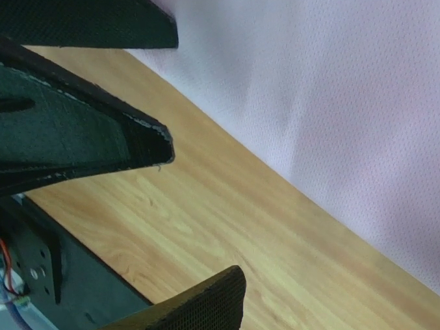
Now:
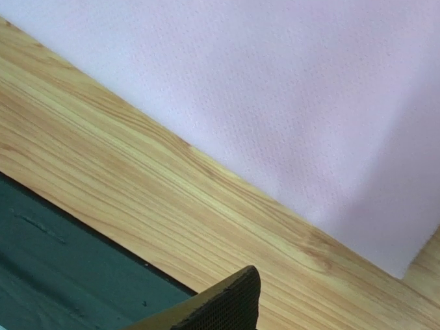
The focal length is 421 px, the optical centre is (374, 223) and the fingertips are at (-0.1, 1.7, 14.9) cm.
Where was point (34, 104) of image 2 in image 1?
[162, 253]
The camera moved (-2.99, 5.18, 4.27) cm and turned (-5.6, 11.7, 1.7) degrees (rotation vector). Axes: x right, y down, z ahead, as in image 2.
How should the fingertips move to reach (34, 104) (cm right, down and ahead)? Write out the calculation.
Match in image 1: (162, 253)
Lens distortion: small
Without the rotation = (162, 253) rotated by (5.6, -11.7, -1.7) degrees = (41, 221)
Shift in y = 221 − 104 = 117 px
Pixels from centre = 221 − 223 = -2 px
Depth = (focal length × move down − pixels from centre × move ahead) ÷ shift = (421 × 5.18 − (-2) × 4.27) ÷ 117 = (2180.78 − (-8.54)) ÷ 117 = 2189.32 ÷ 117 = 18.7 cm
Right of the camera ≈ -15.3 cm
Down from the camera ≈ -5.4 cm
Offset = (right, down, depth) − fingertips = (-15.3, -5.4, 18.7) − (-0.1, 1.7, 14.9) = (-15.2, -7.1, 3.8) cm
Would the fingertips close on that exact spot? no
